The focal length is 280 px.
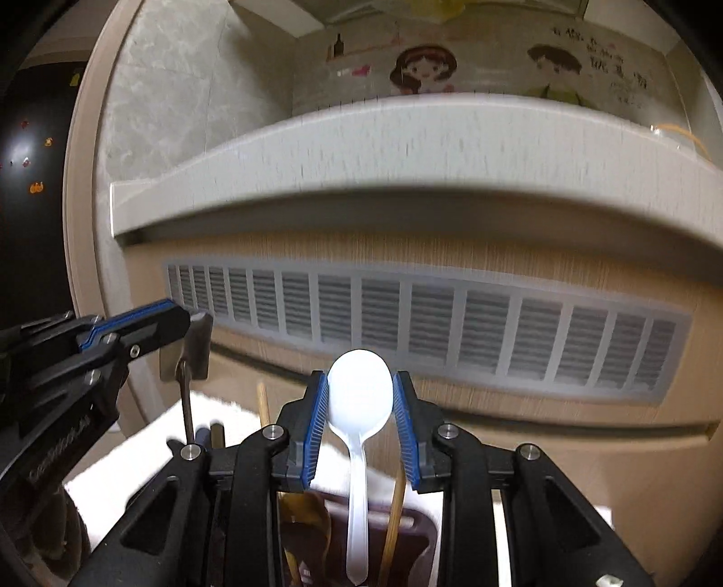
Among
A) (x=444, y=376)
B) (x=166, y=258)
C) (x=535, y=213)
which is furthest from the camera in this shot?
(x=166, y=258)

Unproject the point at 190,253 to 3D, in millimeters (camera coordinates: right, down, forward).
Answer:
(-204, -63, 285)

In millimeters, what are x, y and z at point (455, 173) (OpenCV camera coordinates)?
(51, -71, 130)

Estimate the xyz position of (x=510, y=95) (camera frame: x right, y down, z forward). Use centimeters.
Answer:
(38.8, -54.7, 48.4)

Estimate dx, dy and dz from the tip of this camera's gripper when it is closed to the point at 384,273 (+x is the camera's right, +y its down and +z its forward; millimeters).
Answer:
(16, -59, 63)

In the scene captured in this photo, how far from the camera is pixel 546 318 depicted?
5.95 inches

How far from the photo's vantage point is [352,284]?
20.4 centimetres

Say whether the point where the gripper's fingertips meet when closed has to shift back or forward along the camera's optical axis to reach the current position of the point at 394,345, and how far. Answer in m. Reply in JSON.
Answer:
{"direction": "forward", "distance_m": 0.075}

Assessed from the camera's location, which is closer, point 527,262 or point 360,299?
point 527,262

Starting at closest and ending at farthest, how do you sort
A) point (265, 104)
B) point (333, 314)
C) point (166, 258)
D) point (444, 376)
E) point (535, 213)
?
point (535, 213) < point (444, 376) < point (333, 314) < point (166, 258) < point (265, 104)

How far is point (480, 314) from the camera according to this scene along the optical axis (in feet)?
0.56

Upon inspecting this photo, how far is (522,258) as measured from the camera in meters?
0.15

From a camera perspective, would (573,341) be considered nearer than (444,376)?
Yes

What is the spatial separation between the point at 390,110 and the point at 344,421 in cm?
17.2

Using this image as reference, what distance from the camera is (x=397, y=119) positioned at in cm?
13.3

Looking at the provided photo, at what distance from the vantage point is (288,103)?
2.375 feet

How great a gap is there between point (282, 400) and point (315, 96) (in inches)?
34.78

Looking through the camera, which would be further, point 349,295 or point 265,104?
point 265,104

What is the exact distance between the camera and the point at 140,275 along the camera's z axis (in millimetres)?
374

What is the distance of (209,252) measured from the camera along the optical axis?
26.7 centimetres

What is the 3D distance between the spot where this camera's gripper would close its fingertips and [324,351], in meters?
0.11

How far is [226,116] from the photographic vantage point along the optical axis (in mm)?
535

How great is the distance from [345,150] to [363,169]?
0.02 m

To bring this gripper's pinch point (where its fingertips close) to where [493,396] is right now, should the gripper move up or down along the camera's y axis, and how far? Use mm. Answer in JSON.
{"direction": "down", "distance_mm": 30}

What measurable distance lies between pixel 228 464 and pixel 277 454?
0.053ft

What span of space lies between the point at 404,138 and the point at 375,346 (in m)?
0.15

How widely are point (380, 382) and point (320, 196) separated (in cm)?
14.1
